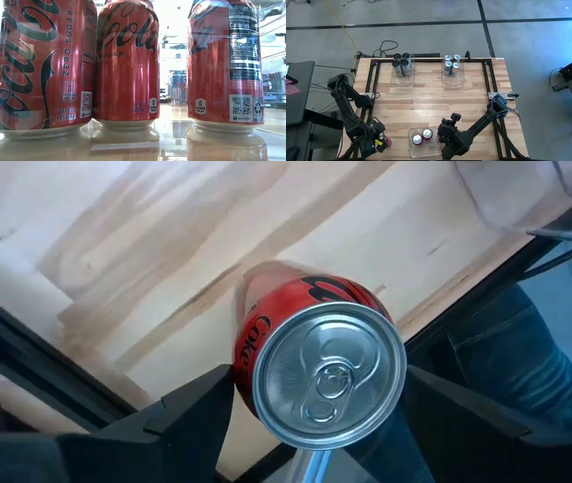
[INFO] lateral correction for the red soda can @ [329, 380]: right: 0.3 centimeters
